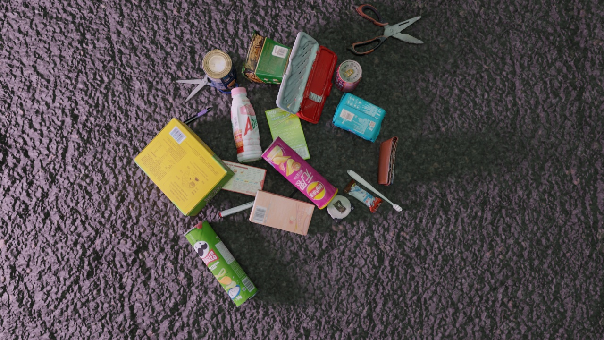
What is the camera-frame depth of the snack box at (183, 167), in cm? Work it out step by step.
Edges: (154, 138), (212, 197)
Real size parallel to the image plane ≈ 21.5 cm
Size in pixels = √((212 − 154)² + (197 − 138)²) = 83 px
Focal length ≈ 430 px
Distance = focal length × real size ÷ size in pixels = 430 × 21.5 ÷ 83 = 111.4 cm
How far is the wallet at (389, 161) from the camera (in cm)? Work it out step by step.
Edges: (392, 137), (386, 185)
Real size parallel to the image plane ≈ 12.7 cm
Size in pixels = √((392 − 386)² + (185 − 137)²) = 48 px
Distance = focal length × real size ÷ size in pixels = 430 × 12.7 ÷ 48 = 113.8 cm
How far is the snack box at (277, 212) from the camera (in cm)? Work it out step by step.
Edges: (253, 205), (310, 220)
Real size parallel to the image plane ≈ 15.8 cm
Size in pixels = √((310 − 253)² + (220 − 205)²) = 59 px
Distance = focal length × real size ÷ size in pixels = 430 × 15.8 ÷ 59 = 115.2 cm
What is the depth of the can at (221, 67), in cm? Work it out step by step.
Edges: (219, 49), (219, 89)
Real size parallel to the image plane ≈ 10.3 cm
Size in pixels = 89 − 49 = 40 px
Distance = focal length × real size ÷ size in pixels = 430 × 10.3 ÷ 40 = 110.7 cm
